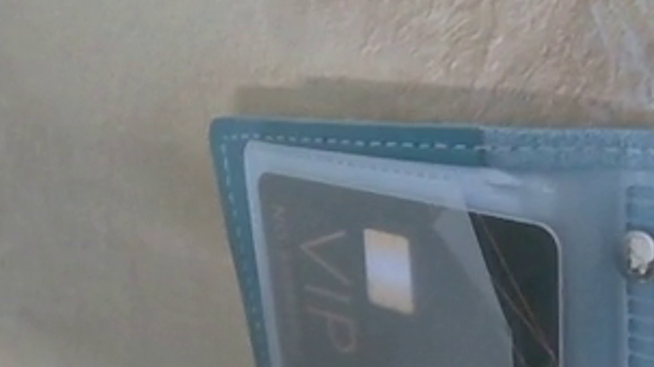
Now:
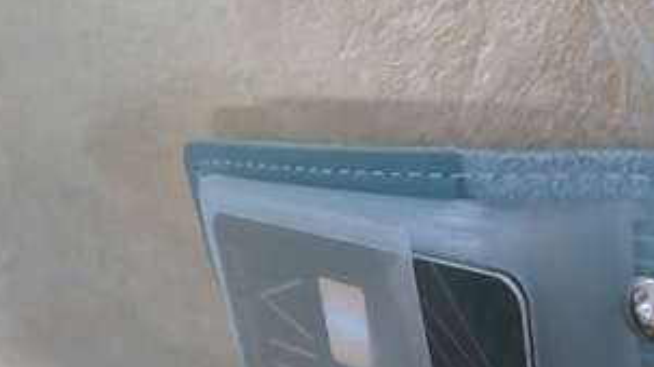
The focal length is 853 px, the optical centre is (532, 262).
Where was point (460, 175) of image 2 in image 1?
[482, 147]
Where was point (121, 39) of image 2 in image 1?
[145, 40]
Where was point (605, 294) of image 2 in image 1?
[603, 245]
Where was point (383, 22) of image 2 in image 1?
[403, 21]
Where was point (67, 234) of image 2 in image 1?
[74, 225]
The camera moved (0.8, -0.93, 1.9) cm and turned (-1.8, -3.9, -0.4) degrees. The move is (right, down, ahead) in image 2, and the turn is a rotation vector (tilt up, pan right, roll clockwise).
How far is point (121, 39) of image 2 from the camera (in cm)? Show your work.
Same point in image 1: (145, 40)
Lens distortion: small
Corrected for the turn = (145, 40) rotated by (1.8, 3.9, 0.4) degrees = (212, 15)
Shift in x = 212 − 121 = 91 px
Pixels from centre = 212 − 532 = -320 px
Depth = (focal length × move right − pixels from centre × move ahead) ÷ shift = (853 × 0.8 − (-320) × 1.9) ÷ 91 = (682.4 − (-608)) ÷ 91 = 1290.4 ÷ 91 = 14.2 cm
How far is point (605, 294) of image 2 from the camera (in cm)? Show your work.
Same point in image 1: (603, 245)
Lens distortion: small
Corrected for the turn = (603, 245) rotated by (1.8, 3.9, 0.4) degrees = (662, 219)
Shift in y = 219 − 294 = -75 px
Pixels from centre = 219 − 262 = -43 px
Depth = (focal length × move down − pixels from centre × move ahead) ÷ shift = (853 × (-0.93) − (-43) × 1.9) ÷ (-75) = (-793.29 − (-81.7)) ÷ (-75) = -711.59 ÷ (-75) = 9.5 cm
